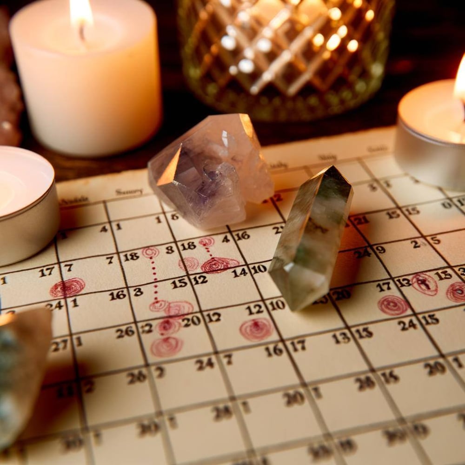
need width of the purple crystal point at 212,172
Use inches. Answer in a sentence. The estimated width of the purple crystal point at 212,172 is 1.3in.
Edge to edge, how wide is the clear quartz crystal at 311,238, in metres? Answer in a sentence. From the image, the width of the clear quartz crystal at 311,238 is estimated at 0.016m.
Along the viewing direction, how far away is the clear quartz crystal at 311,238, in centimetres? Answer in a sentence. From the viewpoint of this photo, the clear quartz crystal at 311,238 is 26.7cm away.
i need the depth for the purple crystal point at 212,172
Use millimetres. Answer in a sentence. Looking through the camera, the purple crystal point at 212,172 is about 289mm away.
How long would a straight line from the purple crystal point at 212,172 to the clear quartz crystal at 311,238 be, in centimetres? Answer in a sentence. Going straight from the purple crystal point at 212,172 to the clear quartz crystal at 311,238 covers 4.1cm.
